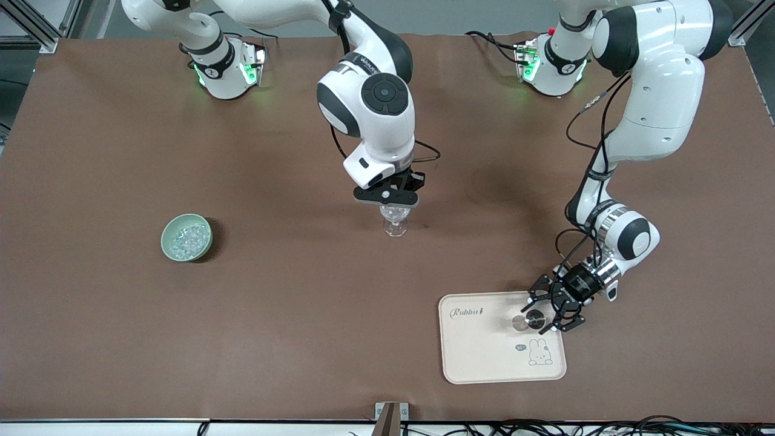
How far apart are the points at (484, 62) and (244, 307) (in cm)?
106.9
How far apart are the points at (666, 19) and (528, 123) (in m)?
0.58
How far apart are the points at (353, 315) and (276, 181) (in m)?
0.46
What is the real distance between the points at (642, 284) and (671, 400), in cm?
28.0
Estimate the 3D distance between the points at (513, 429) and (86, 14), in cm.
327.8
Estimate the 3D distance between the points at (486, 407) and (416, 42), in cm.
112.8
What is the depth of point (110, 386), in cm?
99.7
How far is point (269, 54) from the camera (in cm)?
135.7
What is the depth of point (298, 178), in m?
1.19
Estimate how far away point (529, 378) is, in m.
0.98
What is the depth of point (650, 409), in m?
0.96
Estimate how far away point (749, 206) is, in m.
1.13
